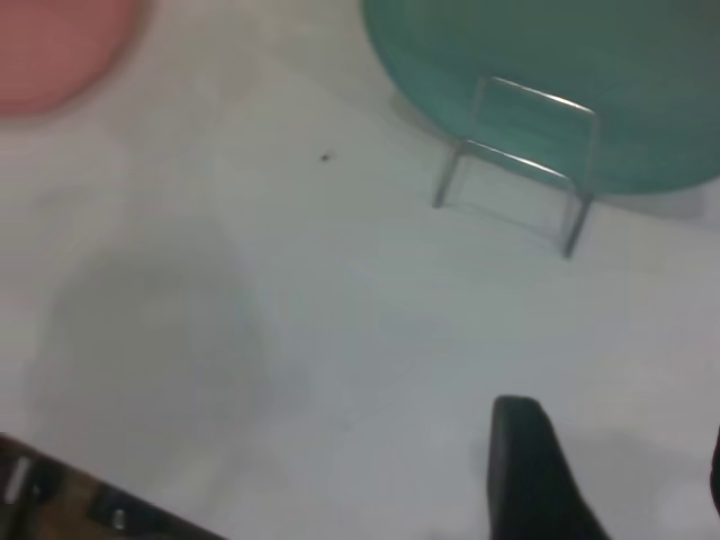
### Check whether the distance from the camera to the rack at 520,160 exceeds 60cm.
no

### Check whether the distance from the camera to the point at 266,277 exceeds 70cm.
no

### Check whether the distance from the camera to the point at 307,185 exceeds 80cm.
no

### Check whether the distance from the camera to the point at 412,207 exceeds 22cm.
yes

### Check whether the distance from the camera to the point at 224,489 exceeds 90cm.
no

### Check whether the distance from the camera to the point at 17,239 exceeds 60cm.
no

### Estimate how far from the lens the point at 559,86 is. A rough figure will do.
36cm

